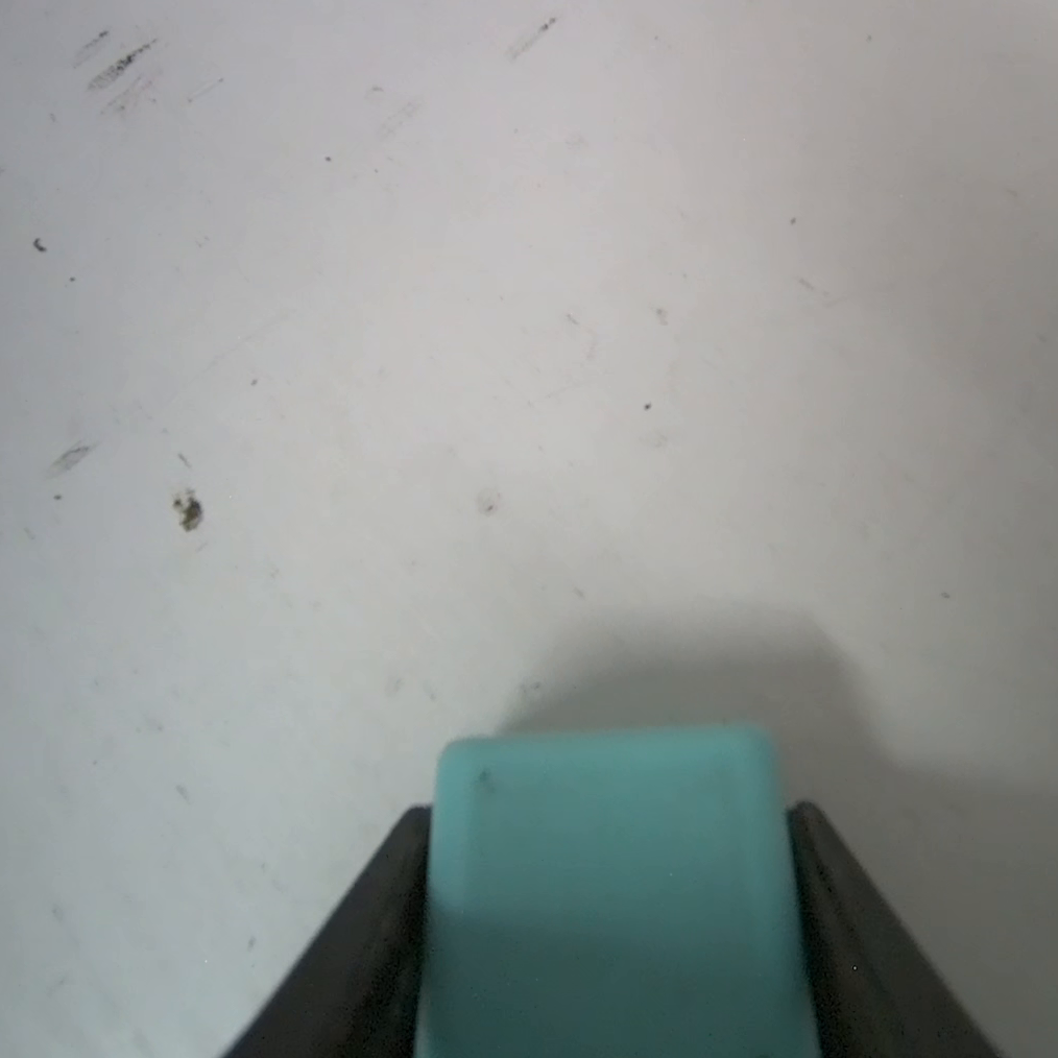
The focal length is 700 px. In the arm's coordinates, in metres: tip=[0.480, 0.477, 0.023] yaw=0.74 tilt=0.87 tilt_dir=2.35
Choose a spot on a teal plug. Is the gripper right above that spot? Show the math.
Teal plug: pixel (615, 908)
Spot straight below the gripper: (603, 841)
Offset right in the picture ~ 0.002 m
Offset up in the picture ~ -0.003 m
Picture right, in the arm's axes = (cos(yaw), sin(yaw)) = (cos(0.74), sin(0.74)) = (0.738, 0.674)
Picture up, in the arm's axes = (-sin(yaw), cos(yaw)) = (-0.674, 0.738)
Move = offset right * picture right + offset up * picture up = 0.002 * (0.738, 0.674) + (-0.003) * (-0.674, 0.738) = (0.003, -0.001) m
Goal = tip + move = (0.480, 0.477) + (0.003, -0.001) = (0.483, 0.476) m
Distance to move = sqrt(0.003**2 + (-0.001)**2) = 0.003 m
Lined up (within 0.02 m)? 0.003 < 0.02, so yes
